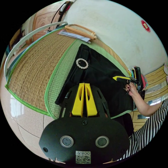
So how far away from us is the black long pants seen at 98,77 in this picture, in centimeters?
Roughly 27.8 cm

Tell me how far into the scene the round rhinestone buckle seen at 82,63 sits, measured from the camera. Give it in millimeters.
Roughly 254 mm

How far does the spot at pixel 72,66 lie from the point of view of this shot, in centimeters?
Roughly 23.3 cm

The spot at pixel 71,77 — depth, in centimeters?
Roughly 20.7 cm

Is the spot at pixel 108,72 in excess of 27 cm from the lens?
Yes

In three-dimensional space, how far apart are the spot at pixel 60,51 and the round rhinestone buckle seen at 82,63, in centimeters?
Roughly 15.8 cm

